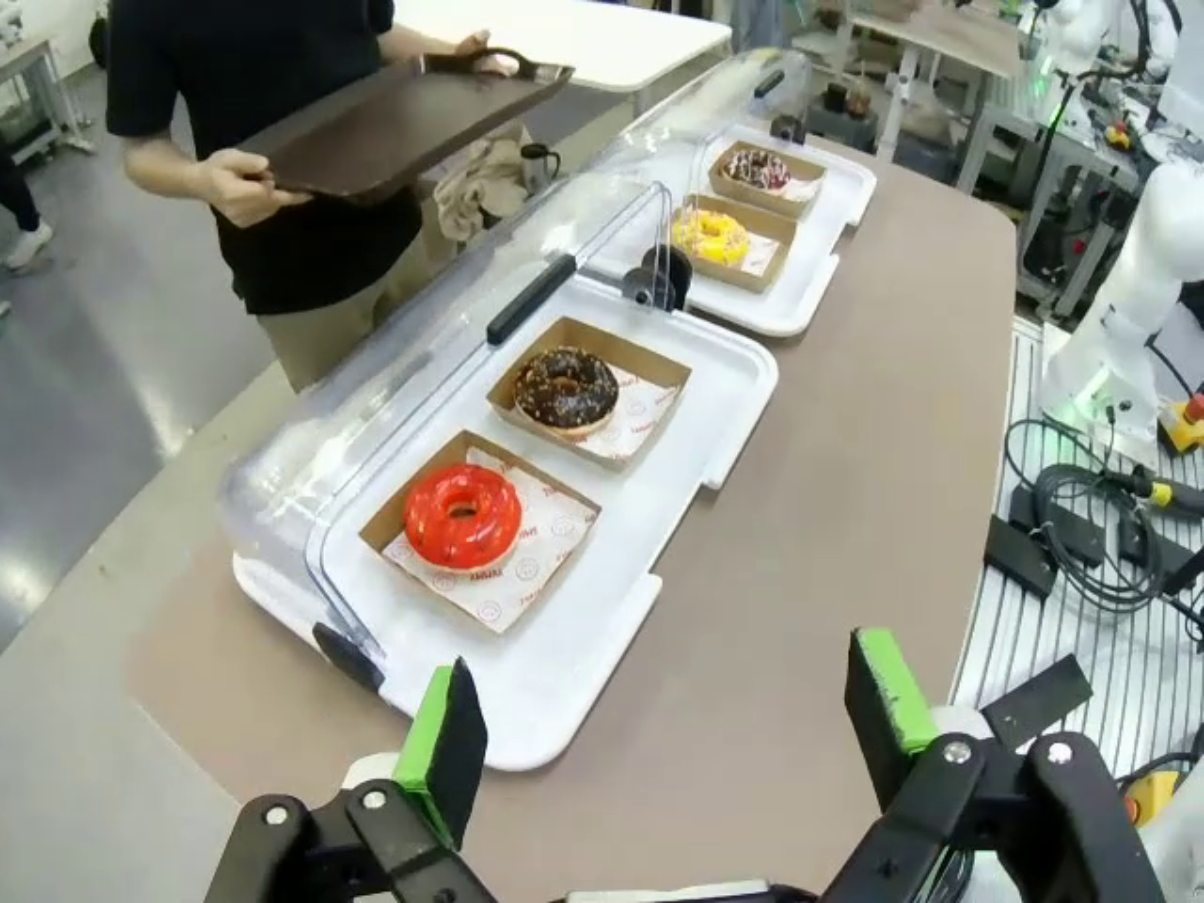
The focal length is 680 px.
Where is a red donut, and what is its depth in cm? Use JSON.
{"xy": [465, 518], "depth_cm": 52.8}
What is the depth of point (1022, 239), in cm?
208.5
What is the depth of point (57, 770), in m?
1.081
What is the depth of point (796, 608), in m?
0.512
